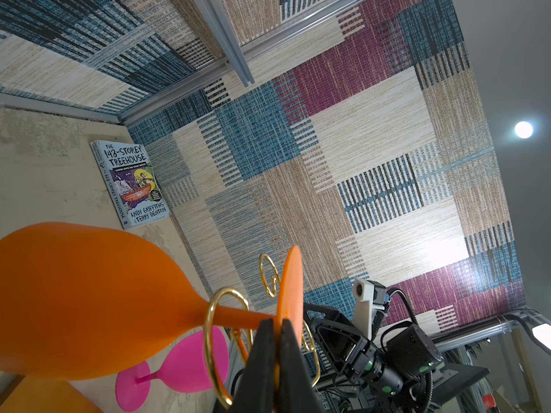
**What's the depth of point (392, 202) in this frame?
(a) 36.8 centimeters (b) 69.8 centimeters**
(b) 69.8 centimeters

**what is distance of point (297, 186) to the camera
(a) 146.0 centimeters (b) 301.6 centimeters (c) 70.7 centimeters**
(c) 70.7 centimeters

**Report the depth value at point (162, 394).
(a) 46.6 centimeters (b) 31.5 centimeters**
(a) 46.6 centimeters

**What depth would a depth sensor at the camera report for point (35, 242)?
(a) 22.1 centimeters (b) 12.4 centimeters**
(b) 12.4 centimeters

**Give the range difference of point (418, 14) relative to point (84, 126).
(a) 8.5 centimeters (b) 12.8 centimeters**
(a) 8.5 centimeters

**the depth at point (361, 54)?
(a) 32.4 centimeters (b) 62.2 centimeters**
(b) 62.2 centimeters

